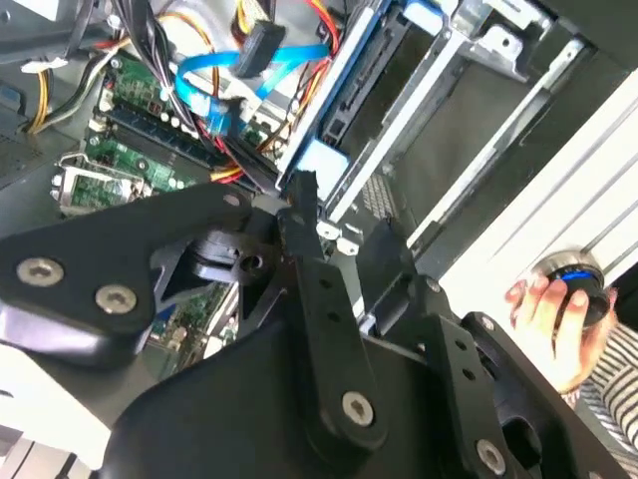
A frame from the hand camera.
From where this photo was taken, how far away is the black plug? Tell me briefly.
152 mm or so.
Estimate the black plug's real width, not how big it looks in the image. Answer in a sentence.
I'd say 13 mm.
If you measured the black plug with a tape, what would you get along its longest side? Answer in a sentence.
I'd put the black plug at 25 mm.
